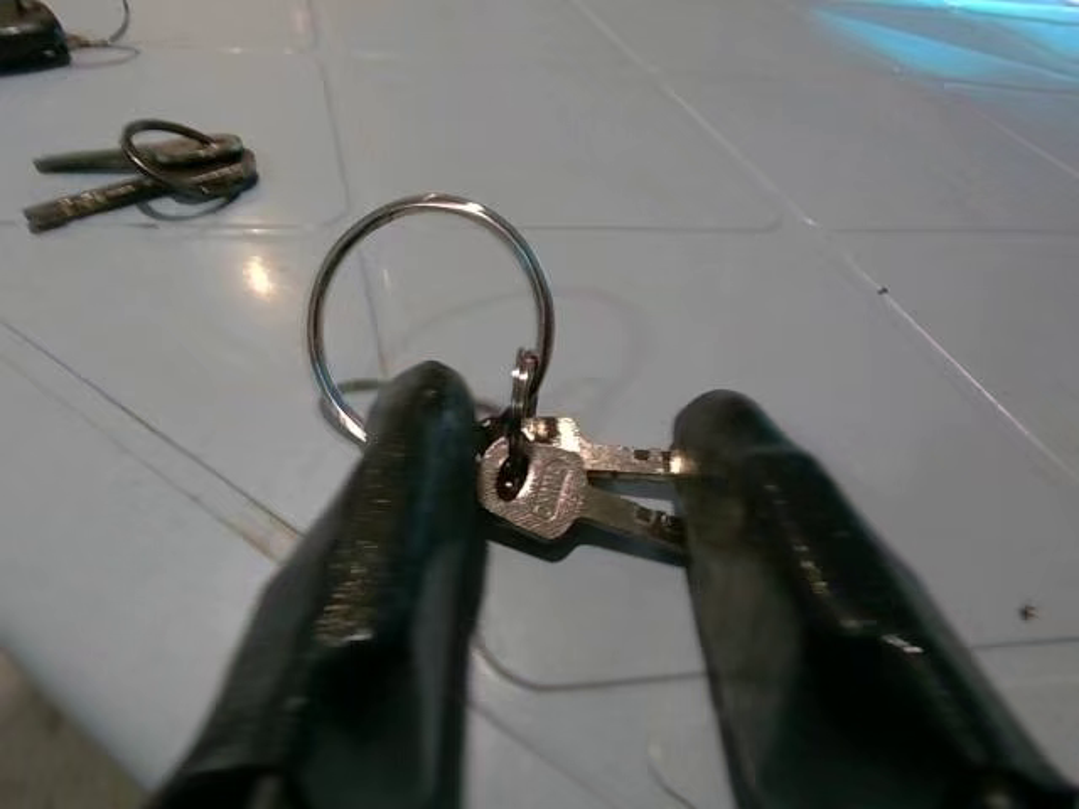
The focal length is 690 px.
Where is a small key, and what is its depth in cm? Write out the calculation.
Pixel: (557, 430)
Edges: (524, 429), (671, 476)
Size in the image = √((671 − 524)² + (476 − 429)²) = 154 px
Real size ≈ 2.5 cm
Depth = focal length × real size / size in the image = 690 × 2.5 / 154 = 11.2 cm
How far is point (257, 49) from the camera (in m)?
0.224
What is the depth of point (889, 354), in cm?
14.1
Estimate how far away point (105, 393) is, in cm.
11.3
